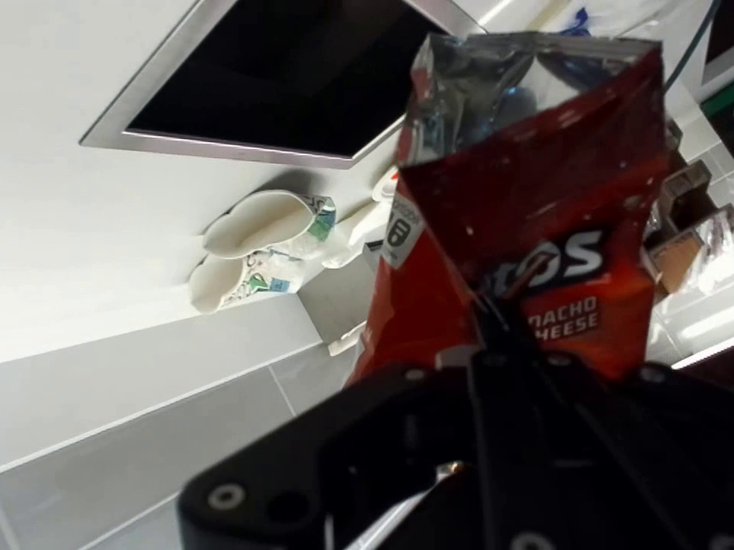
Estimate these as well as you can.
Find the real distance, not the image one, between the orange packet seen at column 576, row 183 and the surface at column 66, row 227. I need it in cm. 37.2
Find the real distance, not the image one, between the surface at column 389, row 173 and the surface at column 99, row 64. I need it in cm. 36.9
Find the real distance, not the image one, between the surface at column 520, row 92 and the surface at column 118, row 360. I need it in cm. 65.2
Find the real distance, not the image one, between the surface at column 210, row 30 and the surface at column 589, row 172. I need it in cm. 22.1
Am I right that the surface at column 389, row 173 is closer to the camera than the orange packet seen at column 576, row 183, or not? No
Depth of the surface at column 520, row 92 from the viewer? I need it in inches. 5.5
